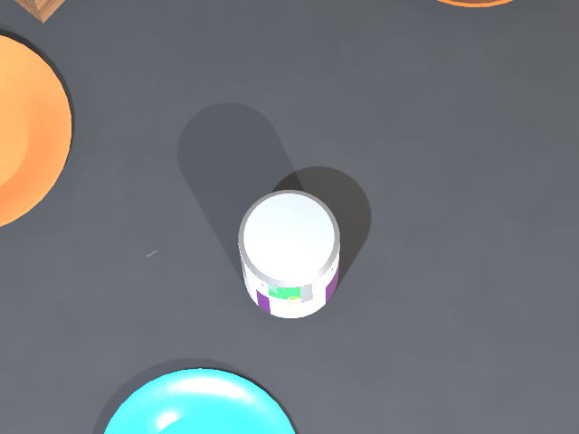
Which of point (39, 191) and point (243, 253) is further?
point (39, 191)

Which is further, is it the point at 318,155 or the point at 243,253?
the point at 318,155

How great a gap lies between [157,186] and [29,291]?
0.428 ft

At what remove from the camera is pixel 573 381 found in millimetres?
1459

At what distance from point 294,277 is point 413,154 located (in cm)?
19.3

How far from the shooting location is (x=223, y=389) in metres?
1.449

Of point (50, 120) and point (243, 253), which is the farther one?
point (50, 120)

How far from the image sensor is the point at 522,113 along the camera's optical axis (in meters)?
1.518

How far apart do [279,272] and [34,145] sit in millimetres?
258

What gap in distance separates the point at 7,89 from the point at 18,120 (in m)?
0.027

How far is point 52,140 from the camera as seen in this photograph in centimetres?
150.1

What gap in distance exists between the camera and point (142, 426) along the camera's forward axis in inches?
56.86

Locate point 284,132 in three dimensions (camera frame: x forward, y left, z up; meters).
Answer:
(1.517, 0.004, 0.068)

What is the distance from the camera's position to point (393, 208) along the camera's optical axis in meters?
1.498

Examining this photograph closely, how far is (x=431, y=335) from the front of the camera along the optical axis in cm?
147.0

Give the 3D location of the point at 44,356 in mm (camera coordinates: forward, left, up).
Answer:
(1470, 190, -108)

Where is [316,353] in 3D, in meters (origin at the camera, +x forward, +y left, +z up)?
(1.468, -0.021, -0.106)

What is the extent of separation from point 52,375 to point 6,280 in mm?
85

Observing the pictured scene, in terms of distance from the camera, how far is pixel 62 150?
4.897ft

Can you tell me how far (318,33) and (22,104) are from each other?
0.246 metres

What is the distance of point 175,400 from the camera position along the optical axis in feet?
4.753
